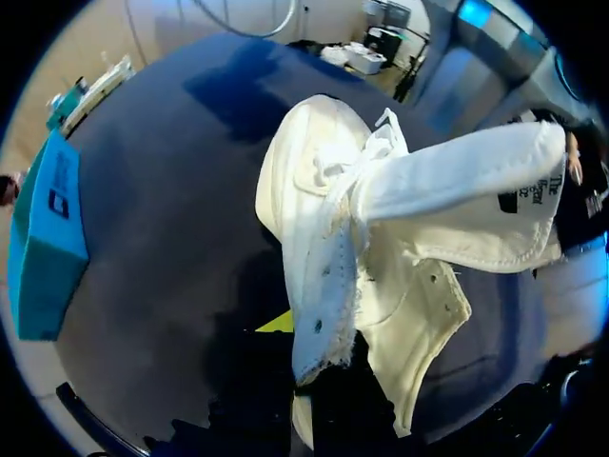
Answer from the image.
Prompt: What's the depth to the point at <281, 300>?
A) 204 mm B) 137 mm
Response: A) 204 mm

Prompt: Checking: how far is the point at <223, 127> from my camera right now?
A) 268 mm B) 589 mm C) 122 mm
Response: A) 268 mm

Prompt: Distance between the point at <158, 294> and the point at <165, 327> please
A) 42 mm B) 62 mm
Response: A) 42 mm

Prompt: Does the point at <158, 294> appear deeper in the image than the point at <304, 66>?
A) No B) Yes
Response: A) No

Prompt: The point at <281, 300> and the point at <138, 239>: distance?
A) 44 mm B) 96 mm C) 210 mm
Response: C) 210 mm

Prompt: Give me the range from the camera to the point at <195, 222>.
A) 408 mm B) 120 mm C) 751 mm D) 221 mm
Response: D) 221 mm

